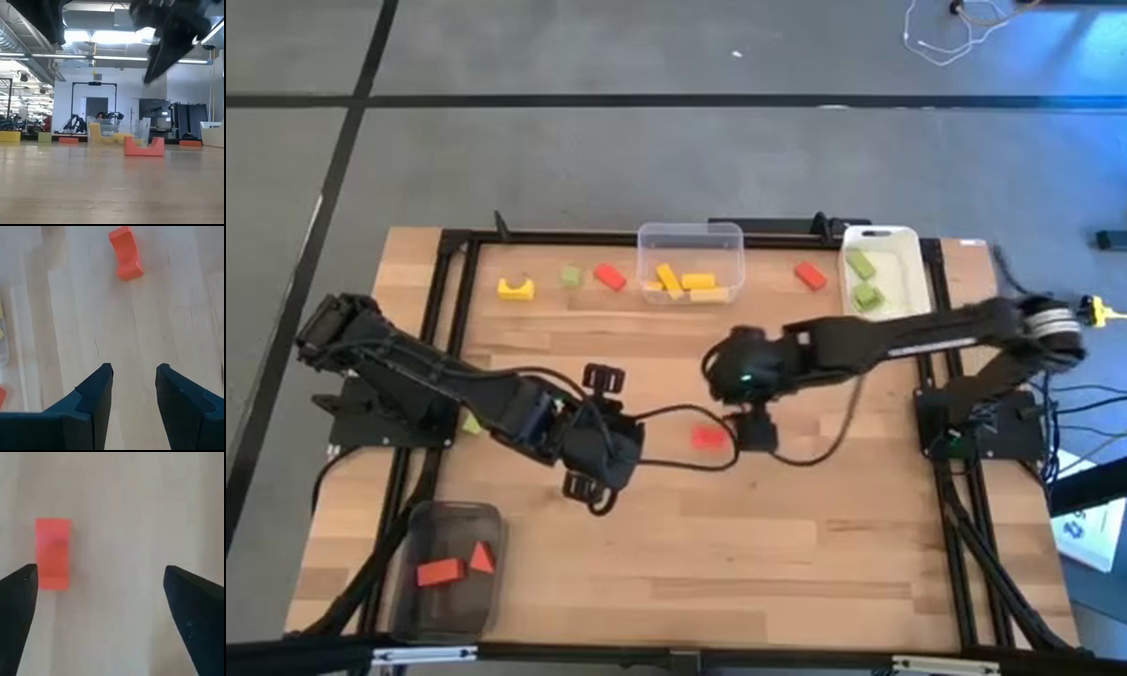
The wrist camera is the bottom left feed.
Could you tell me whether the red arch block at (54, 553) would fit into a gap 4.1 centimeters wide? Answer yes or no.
yes
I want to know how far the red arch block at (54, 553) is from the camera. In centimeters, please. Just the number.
20.8
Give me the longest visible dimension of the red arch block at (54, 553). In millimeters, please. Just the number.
62
